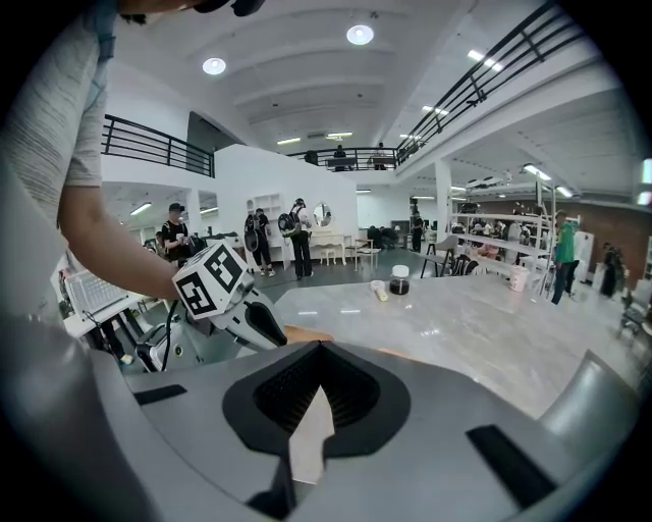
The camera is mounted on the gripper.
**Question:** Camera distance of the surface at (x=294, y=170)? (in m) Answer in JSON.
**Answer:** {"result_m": 3.25}

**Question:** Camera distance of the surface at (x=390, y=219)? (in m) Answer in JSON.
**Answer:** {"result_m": 4.81}

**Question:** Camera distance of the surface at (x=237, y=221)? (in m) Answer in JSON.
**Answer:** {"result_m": 3.47}

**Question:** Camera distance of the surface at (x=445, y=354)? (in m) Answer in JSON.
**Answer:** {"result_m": 0.26}

